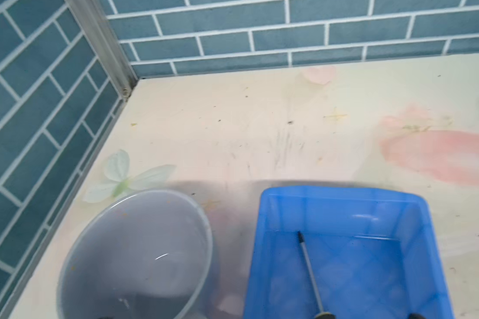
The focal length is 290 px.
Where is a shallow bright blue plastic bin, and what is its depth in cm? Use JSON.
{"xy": [367, 228], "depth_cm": 26.9}
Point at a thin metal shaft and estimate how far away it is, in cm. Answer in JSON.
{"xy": [297, 231], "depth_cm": 28.7}
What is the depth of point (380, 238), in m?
0.272
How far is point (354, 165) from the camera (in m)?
0.334
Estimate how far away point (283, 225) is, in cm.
28.5
